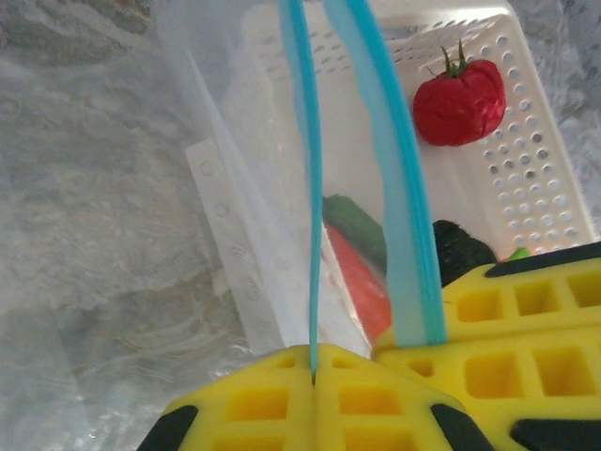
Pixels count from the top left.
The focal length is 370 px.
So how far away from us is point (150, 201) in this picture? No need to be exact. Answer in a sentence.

Point (150, 201) sits about 9 inches away.

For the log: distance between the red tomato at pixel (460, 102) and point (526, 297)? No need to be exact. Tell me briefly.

Approximately 10 inches.

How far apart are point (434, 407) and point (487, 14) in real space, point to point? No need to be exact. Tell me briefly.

approx 13 inches

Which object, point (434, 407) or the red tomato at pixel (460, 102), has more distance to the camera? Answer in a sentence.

That would be the red tomato at pixel (460, 102).

